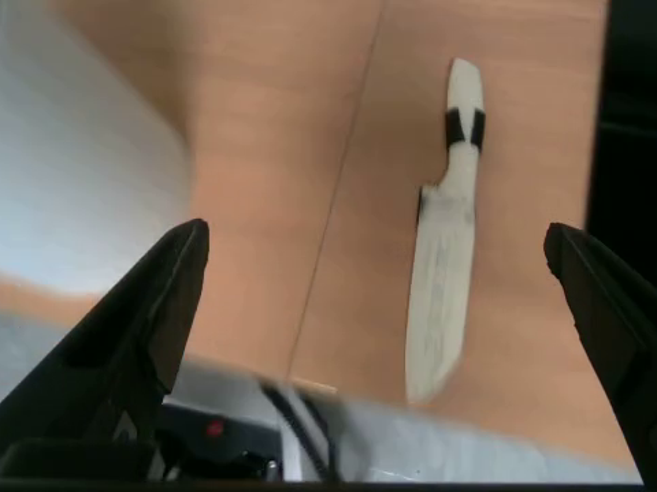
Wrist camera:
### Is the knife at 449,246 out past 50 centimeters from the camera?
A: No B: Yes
A

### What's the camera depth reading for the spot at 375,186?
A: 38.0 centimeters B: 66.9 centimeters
A

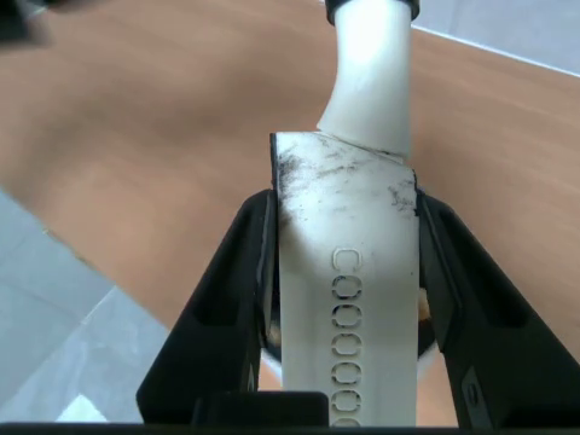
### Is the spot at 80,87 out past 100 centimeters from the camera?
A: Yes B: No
B

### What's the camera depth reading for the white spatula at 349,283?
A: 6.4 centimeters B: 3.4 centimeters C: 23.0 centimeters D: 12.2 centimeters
D

